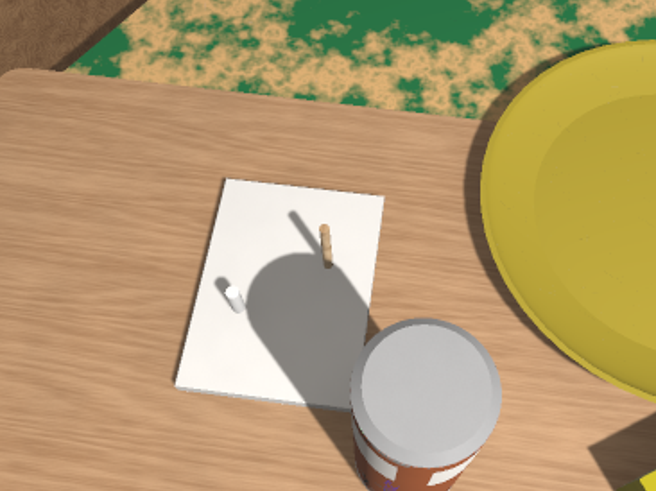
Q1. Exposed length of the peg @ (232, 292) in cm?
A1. Approx. 2.2 cm

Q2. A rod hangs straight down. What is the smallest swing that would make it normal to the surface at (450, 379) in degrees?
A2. Approx. 0°

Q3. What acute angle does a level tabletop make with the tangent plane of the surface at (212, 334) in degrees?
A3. Approx. 0°

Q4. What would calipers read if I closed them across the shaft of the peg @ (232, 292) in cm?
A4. Approx. 0.7 cm

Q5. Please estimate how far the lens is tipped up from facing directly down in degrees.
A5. Approx. 26°

